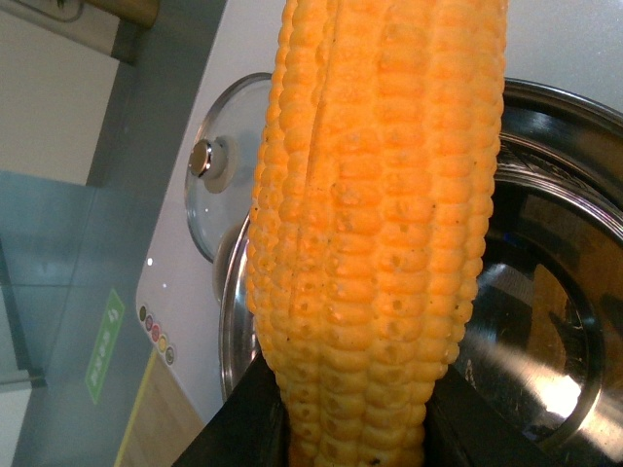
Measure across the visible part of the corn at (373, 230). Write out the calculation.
Real size: about 4.6 cm
Edges: (250, 217), (484, 242)
Apparent size = sqrt((484 - 250)^2 + (242 - 217)^2) = 235 px
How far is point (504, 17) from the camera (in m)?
0.071
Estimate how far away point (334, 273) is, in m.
0.065
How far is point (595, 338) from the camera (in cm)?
19.3
